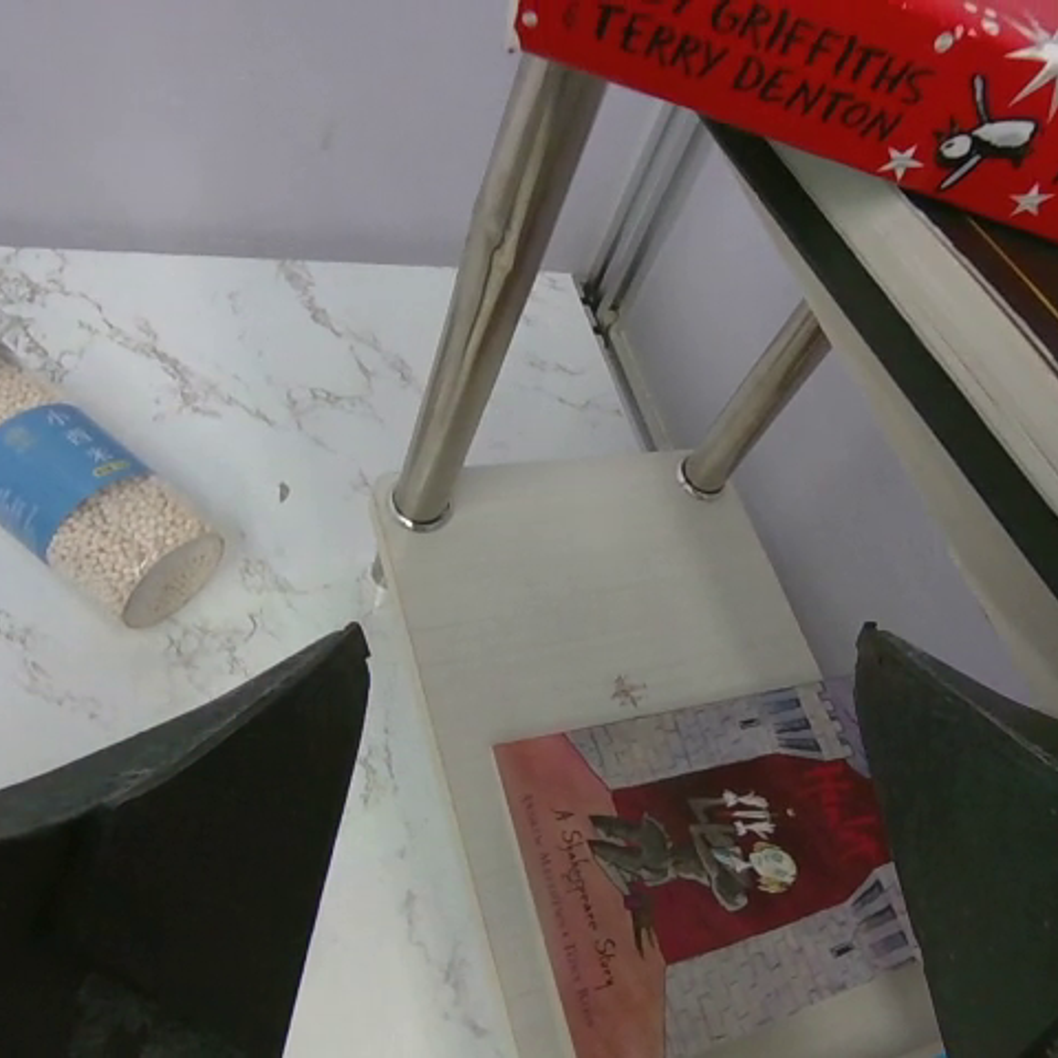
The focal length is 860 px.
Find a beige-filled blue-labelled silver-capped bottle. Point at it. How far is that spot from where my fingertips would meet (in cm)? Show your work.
Where the fingertips would meet: at (608, 650), depth ≈ 14.9 cm
Beige-filled blue-labelled silver-capped bottle: at (29, 457), depth ≈ 35.9 cm
Ahead = object depth - fingertip depth = 35.9 - 14.9 = 21.0 cm
Right of the fingertips ≈ -24.6 cm
Down from the fingertips ≈ -5.1 cm
Straight-line distance = √(ahead² + right² + down²) = √(21.0² + (-24.6)² + (-5.1)²) = 32.7 cm
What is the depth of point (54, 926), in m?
0.067
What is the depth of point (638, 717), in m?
0.382
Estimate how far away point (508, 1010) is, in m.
0.306
